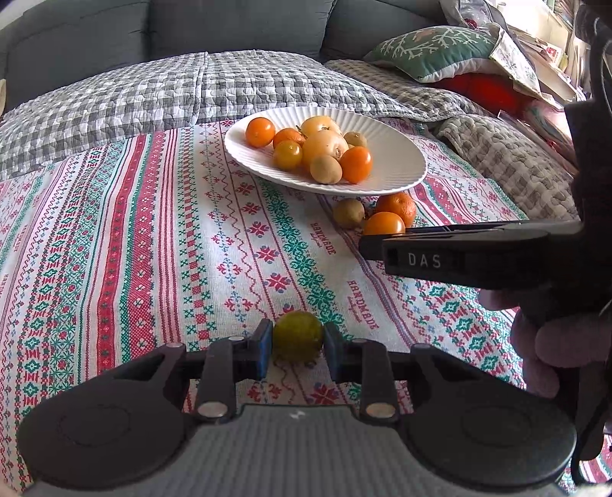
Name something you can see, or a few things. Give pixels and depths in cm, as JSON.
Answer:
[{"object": "small green tomato", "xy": [297, 335], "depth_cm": 13.9}]

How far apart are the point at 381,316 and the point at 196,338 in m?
0.122

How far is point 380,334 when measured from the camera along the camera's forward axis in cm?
17.7

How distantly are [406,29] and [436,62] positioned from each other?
47.6cm

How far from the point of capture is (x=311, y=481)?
0.040m

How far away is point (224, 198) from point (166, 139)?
0.577ft

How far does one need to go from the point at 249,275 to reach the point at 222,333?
0.168 feet

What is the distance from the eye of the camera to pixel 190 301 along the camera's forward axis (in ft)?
0.576

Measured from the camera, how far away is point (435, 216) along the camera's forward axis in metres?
0.269

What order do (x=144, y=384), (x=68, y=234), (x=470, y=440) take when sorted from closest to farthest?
(x=470, y=440) → (x=144, y=384) → (x=68, y=234)

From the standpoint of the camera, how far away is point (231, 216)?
0.241 meters

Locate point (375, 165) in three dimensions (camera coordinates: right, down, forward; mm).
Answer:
(87, -107, 298)

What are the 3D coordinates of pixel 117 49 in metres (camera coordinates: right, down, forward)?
(-0.557, -0.657, 0.557)

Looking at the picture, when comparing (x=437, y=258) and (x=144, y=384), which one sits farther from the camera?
(x=437, y=258)

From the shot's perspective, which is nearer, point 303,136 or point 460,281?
point 460,281

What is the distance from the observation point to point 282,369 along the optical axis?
154 millimetres

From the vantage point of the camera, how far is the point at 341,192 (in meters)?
0.208

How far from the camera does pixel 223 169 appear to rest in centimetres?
28.6
